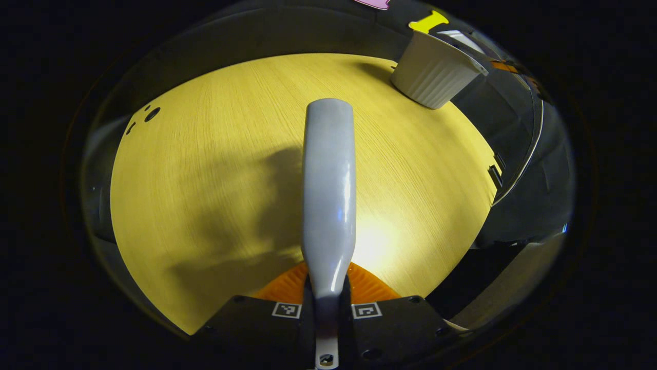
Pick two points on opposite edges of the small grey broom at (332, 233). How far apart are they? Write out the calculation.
Physical span: about 3.3 cm
Edge pixels: (302, 233), (355, 233)
Span in the image = 355 - 302 = 53 px
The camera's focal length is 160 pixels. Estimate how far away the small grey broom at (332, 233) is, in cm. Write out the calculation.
Depth = focal length * physical span / span in the image = 160 * 3.3 / 53 = 10.0 cm
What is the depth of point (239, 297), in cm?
6.5
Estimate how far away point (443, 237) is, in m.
0.185
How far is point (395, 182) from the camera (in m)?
0.193
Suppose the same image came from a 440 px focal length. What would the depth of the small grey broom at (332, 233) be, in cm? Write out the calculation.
Depth = focal length * physical span / span in the image = 440 * 3.3 / 53 = 27.4 cm
